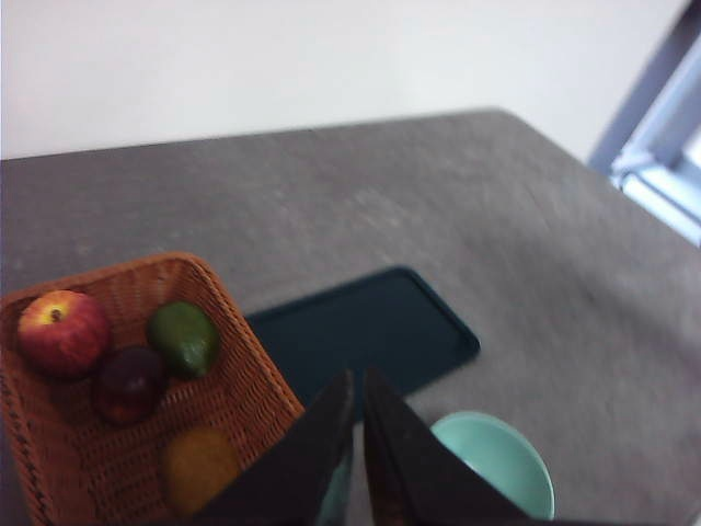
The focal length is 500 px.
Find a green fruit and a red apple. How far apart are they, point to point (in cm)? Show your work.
Green fruit: at (184, 339), depth ~ 44.9 cm
Red apple: at (65, 330), depth ~ 41.0 cm
Gap across the image ~ 8.5 cm
Depth gap = 44.9 - 41.0 = 3.9 cm
Distance = sqrt(gap across the image**2 + depth gap**2) = sqrt(8.5**2 + 3.9**2) = 9.4 cm
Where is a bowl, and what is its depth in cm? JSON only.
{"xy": [498, 466], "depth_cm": 47.4}
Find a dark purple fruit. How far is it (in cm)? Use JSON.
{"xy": [129, 384], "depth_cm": 40.2}
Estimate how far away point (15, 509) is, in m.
0.38
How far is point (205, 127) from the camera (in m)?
0.79
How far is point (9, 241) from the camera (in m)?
0.56
